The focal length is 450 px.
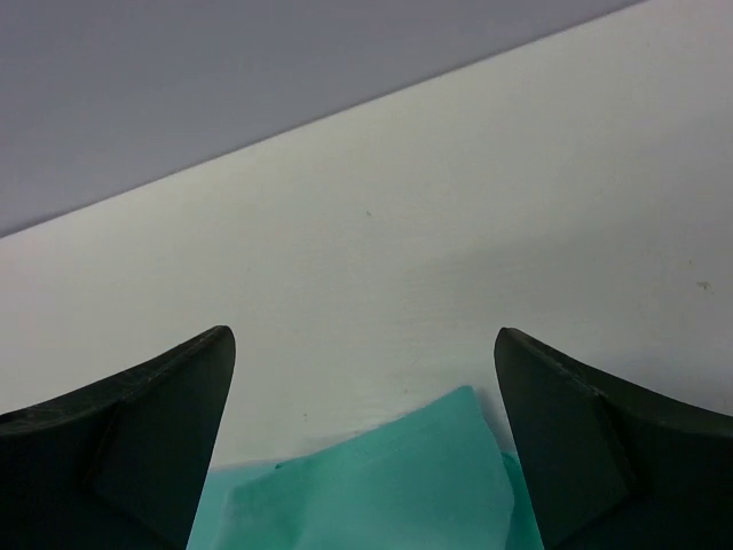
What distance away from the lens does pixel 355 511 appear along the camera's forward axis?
0.232 meters

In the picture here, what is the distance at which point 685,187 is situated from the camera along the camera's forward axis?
21.4 centimetres

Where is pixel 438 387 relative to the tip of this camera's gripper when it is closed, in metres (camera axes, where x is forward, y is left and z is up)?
(0.087, -0.042, -0.041)

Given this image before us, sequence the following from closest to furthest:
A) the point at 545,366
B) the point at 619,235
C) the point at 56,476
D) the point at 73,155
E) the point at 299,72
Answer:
the point at 56,476, the point at 545,366, the point at 619,235, the point at 299,72, the point at 73,155

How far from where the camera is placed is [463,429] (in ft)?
0.730

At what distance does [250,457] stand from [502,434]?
153mm

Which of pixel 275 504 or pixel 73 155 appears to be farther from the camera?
pixel 73 155

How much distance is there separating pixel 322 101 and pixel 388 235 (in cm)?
12.4

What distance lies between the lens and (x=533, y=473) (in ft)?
0.373

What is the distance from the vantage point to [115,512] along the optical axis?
0.265 feet

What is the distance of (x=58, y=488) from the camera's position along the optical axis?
6.7 centimetres

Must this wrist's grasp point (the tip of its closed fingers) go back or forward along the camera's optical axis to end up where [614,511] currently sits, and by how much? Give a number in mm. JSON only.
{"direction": "back", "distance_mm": 74}

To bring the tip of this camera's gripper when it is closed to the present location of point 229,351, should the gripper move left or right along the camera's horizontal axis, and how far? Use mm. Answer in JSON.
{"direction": "left", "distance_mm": 41}

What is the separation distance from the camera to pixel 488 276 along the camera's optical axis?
0.800ft

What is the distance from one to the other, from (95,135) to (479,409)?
0.367 metres

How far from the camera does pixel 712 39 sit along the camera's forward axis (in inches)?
9.16

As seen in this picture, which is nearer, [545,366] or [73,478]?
[73,478]

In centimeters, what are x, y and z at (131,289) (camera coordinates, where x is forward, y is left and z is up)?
(39.1, 20.3, -1.4)

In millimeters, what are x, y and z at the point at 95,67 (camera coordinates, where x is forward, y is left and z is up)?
(302, 182, 140)

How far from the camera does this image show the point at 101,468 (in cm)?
7.7

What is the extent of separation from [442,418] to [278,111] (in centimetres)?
25.2

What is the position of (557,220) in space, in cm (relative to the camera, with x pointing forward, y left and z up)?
(23.7, -10.2, 2.8)

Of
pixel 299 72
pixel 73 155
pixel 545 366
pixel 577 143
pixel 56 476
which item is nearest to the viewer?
pixel 56 476

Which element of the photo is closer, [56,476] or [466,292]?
[56,476]

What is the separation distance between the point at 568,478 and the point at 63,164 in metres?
0.475

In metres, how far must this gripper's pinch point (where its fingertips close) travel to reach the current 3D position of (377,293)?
0.124

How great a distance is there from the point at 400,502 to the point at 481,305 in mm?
108
